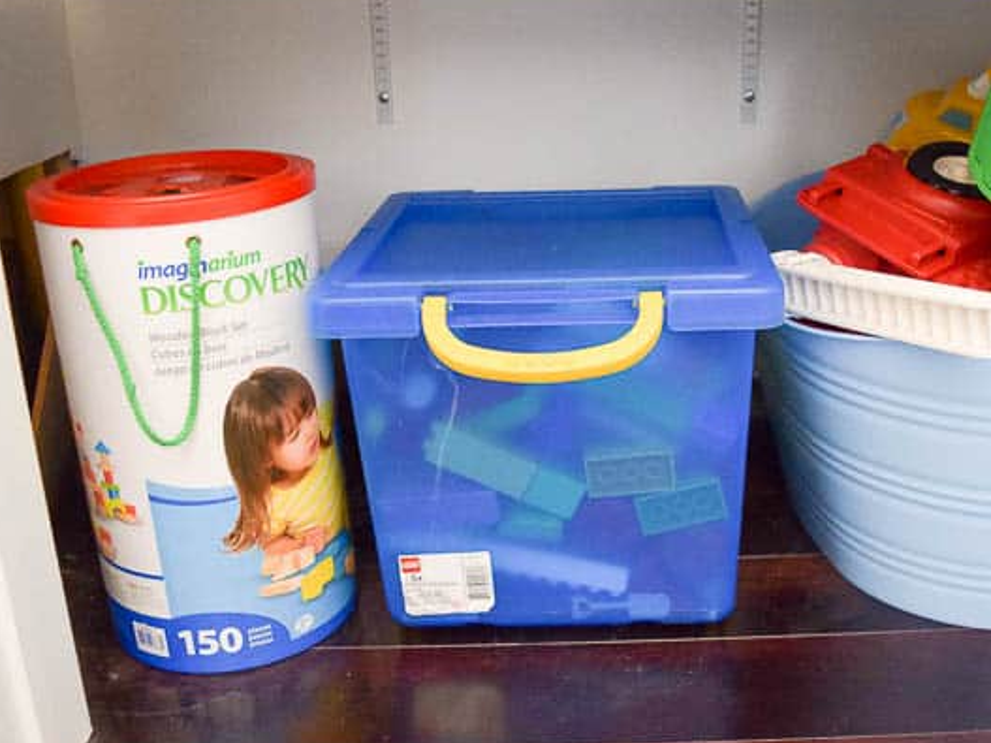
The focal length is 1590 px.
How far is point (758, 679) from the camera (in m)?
1.17
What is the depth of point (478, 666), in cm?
119.4
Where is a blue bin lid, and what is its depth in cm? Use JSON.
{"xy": [551, 258], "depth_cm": 118.7}
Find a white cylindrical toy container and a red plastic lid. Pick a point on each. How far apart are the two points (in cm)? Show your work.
White cylindrical toy container: at (202, 403), depth ≈ 110.1 cm
Red plastic lid: at (170, 189), depth ≈ 116.9 cm
Gap across the image ≈ 16.2 cm
Depth gap = 116.9 − 110.1 = 6.8 cm
Distance = √(gap across the image² + depth gap²) = √(16.2² + 6.8²) = 17.6 cm
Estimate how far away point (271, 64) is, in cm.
149.6
